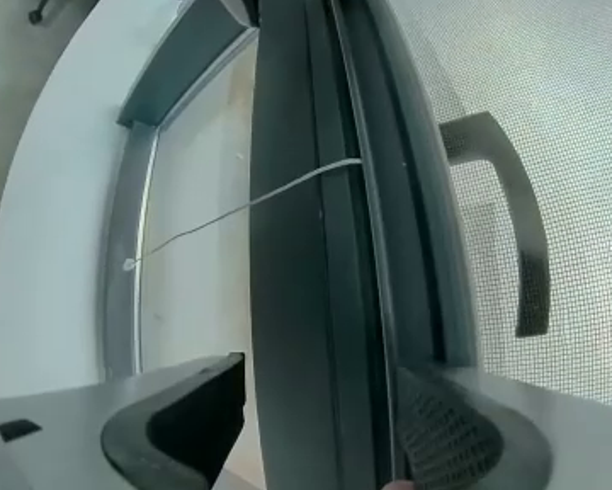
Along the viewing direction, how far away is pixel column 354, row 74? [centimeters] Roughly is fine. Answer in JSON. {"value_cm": 14}
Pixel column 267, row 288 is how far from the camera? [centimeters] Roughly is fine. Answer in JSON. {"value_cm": 16}
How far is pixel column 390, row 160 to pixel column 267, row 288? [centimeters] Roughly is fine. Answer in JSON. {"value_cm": 10}
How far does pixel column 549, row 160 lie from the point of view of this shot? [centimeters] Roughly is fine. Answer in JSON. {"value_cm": 12}
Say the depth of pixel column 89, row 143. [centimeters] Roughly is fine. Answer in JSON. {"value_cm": 53}
